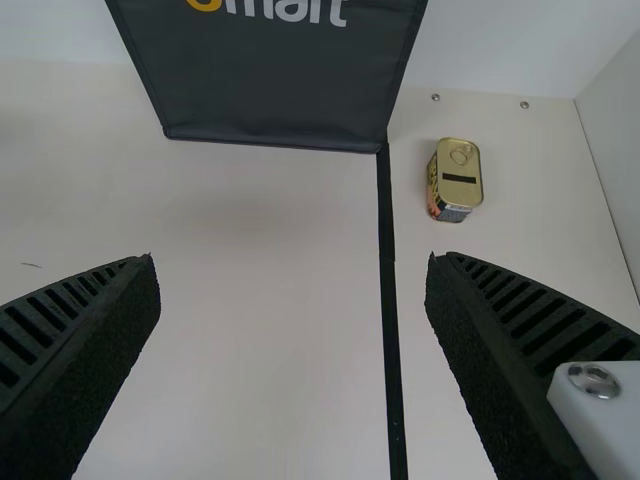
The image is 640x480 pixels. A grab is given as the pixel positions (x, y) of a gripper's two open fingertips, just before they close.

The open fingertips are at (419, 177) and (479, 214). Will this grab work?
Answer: Yes

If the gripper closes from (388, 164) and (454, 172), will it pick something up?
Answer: No

